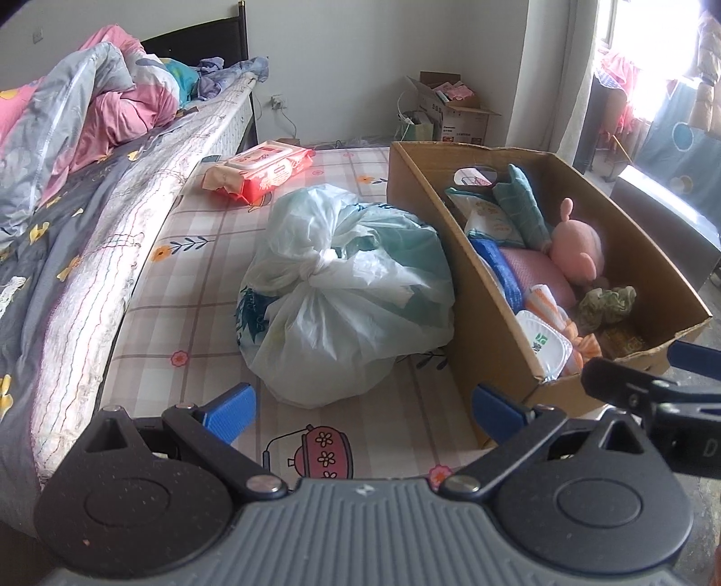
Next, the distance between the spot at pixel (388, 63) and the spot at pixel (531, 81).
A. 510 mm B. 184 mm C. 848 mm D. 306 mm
C.
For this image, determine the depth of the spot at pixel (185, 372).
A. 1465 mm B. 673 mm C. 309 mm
C.
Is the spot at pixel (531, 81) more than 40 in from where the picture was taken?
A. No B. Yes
B.
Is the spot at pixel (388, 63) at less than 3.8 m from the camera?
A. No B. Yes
B.
